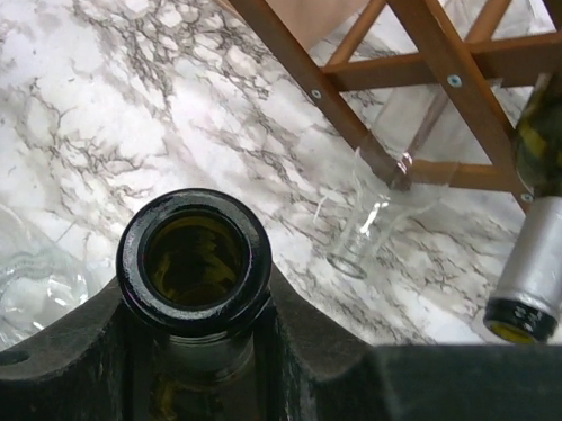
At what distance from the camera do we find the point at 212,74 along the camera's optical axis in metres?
0.454

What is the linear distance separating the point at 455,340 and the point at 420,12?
0.239 metres

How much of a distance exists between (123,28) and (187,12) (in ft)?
0.218

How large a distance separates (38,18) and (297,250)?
1.165 ft

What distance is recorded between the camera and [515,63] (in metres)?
0.261

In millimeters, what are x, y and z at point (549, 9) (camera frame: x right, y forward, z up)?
(180, 348, 136)

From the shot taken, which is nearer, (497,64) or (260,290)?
(260,290)

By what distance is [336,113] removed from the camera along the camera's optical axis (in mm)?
361

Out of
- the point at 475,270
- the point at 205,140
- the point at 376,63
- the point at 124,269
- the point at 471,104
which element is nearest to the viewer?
the point at 124,269

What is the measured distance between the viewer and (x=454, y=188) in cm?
42.3

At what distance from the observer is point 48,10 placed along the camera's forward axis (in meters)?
0.476

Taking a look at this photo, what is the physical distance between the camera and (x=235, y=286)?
3.60 inches

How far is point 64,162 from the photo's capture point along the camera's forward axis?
0.414m

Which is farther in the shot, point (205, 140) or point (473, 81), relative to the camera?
point (205, 140)

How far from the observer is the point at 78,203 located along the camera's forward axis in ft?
1.316

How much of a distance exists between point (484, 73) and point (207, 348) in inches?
9.86

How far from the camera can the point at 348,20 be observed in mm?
485

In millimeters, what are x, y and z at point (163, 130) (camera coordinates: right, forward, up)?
(-106, 430, 73)

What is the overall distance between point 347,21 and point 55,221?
1.089 feet

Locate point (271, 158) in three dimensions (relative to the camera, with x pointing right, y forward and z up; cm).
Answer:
(-0.9, 42.5, 4.5)

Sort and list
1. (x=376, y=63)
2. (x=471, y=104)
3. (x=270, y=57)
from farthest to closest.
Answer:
(x=270, y=57), (x=376, y=63), (x=471, y=104)

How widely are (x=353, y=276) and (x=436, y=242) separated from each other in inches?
2.97

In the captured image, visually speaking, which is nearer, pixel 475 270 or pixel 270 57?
pixel 475 270
